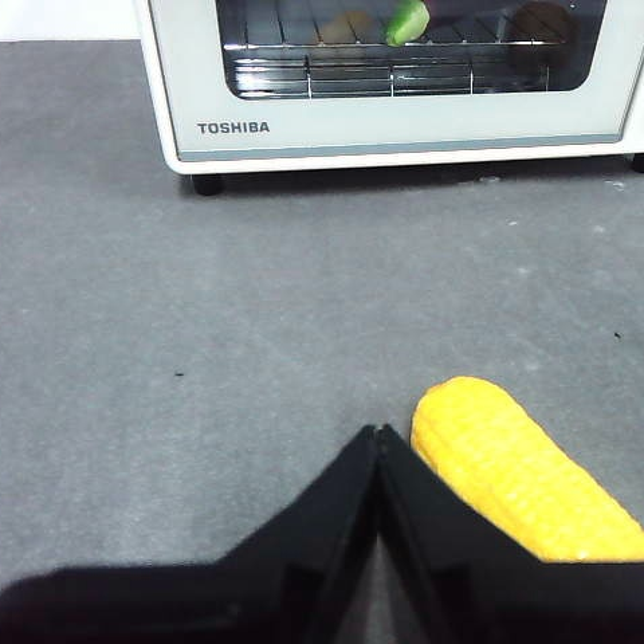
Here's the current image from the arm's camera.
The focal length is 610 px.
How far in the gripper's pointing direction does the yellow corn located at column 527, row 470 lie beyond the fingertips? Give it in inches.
approximately 2.4 in
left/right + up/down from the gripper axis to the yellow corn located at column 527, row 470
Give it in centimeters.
4.8 cm to the right, then 4.2 cm down
